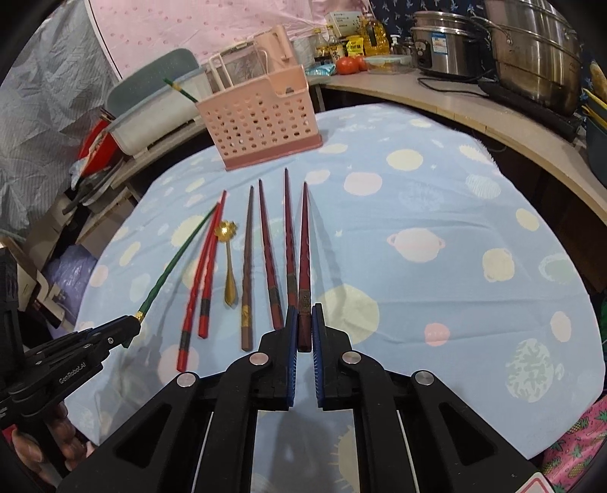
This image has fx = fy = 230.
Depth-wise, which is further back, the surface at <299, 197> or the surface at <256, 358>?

surface at <299, 197>

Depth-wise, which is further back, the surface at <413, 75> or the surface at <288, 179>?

surface at <413, 75>

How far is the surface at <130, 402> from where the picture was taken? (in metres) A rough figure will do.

0.15

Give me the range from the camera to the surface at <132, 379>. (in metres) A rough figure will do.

0.17

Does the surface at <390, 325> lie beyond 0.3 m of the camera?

no

